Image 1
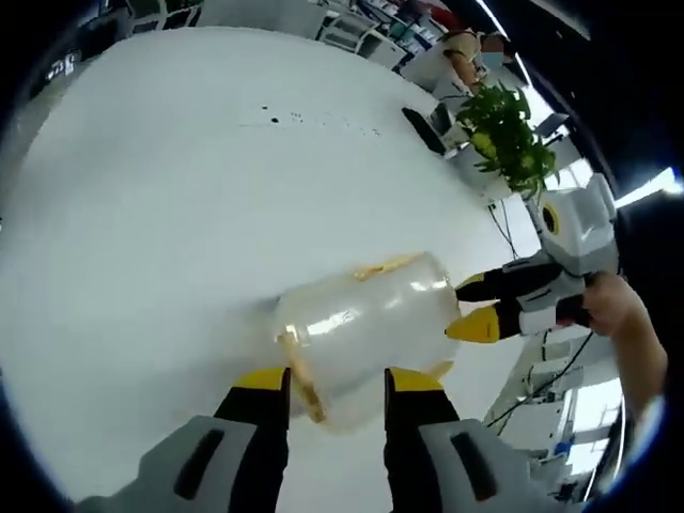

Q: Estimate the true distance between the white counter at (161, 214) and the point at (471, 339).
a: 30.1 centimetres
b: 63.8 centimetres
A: a
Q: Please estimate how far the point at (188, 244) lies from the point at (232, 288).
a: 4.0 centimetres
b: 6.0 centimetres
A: b
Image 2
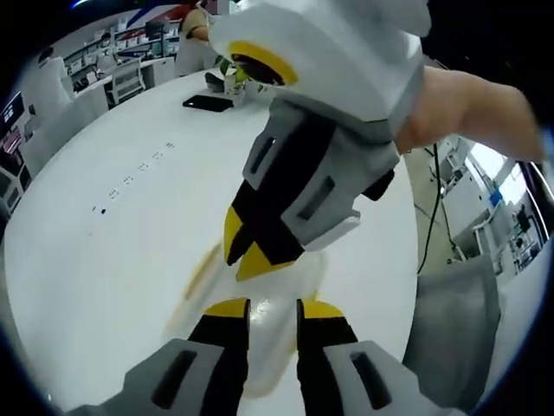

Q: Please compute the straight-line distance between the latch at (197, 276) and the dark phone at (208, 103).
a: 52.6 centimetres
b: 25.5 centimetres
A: a
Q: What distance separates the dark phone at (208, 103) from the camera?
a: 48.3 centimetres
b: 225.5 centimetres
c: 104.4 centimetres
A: a
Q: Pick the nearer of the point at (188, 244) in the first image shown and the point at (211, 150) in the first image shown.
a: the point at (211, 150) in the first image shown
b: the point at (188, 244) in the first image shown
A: b
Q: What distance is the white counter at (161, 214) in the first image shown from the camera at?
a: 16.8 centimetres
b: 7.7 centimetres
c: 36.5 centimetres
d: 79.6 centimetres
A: a
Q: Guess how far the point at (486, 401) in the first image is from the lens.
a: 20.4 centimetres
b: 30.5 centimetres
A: b
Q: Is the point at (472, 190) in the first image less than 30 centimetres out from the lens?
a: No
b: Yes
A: a
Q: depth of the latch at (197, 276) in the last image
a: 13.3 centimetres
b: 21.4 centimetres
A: b
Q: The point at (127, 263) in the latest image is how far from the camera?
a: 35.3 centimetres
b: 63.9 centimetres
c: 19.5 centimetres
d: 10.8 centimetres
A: c
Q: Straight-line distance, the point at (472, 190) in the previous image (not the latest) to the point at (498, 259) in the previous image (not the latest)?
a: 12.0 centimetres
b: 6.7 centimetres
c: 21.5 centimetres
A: c
